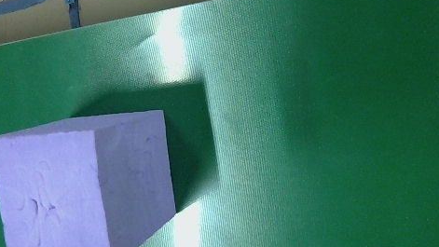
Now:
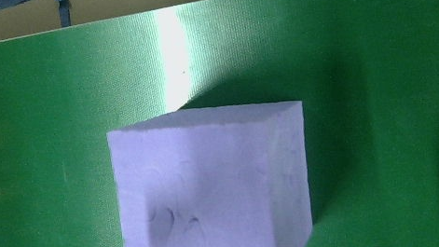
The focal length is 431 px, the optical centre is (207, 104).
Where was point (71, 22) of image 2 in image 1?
[80, 24]
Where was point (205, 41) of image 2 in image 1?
[210, 40]
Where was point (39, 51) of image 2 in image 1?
[53, 51]
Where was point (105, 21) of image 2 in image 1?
[116, 22]
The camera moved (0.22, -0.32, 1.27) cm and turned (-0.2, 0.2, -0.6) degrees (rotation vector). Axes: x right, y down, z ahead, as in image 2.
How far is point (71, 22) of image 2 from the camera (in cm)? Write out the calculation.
Match in image 1: (80, 24)
Lens distortion: small
Without the rotation = (80, 24) rotated by (0.2, -0.2, 0.6) degrees = (79, 21)
Parallax in x = 79 - 71 = 8 px, too small to triangulate
Estimated depth ≈ 30.4 cm
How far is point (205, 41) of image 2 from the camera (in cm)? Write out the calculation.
Match in image 1: (210, 40)
Lens distortion: small
Without the rotation = (210, 40) rotated by (0.2, -0.2, 0.6) degrees = (209, 38)
Parallax in x = 209 - 205 = 4 px, too small to triangulate
Estimated depth ≈ 19.5 cm
